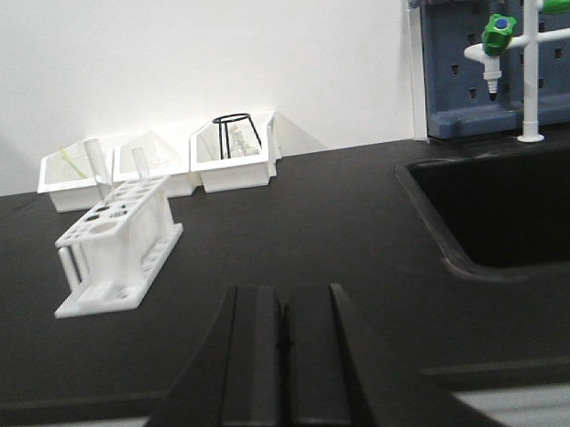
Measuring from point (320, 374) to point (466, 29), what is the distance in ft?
3.34

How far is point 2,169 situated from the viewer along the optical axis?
115.8 cm

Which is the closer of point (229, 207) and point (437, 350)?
point (437, 350)

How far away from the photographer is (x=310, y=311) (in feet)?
0.36

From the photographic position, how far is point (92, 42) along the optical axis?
1025 millimetres

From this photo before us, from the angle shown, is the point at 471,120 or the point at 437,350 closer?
the point at 437,350

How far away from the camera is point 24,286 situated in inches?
25.18

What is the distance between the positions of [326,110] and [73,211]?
1.954ft

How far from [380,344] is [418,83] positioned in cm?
100.4

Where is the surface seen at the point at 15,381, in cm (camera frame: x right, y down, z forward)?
(-25.9, 16.1, 44.1)

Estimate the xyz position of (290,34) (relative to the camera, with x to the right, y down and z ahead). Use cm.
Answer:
(1.1, -39.7, 99.3)

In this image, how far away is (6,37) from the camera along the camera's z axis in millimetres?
1031

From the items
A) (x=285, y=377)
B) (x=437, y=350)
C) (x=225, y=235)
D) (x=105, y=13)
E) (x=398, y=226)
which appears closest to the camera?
(x=285, y=377)

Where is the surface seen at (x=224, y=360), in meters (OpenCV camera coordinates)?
(-0.012, 0.029, 0.090)

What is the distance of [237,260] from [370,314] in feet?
0.71

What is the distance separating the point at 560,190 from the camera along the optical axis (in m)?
0.85

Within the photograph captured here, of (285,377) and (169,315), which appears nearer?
(285,377)

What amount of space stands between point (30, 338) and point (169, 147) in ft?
2.16

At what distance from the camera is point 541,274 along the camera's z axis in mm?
464

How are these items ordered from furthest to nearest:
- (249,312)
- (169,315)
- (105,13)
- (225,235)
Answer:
(105,13), (225,235), (169,315), (249,312)

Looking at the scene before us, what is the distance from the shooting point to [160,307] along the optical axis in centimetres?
52.5

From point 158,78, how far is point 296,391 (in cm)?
106.8

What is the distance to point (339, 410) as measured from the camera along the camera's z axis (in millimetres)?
78
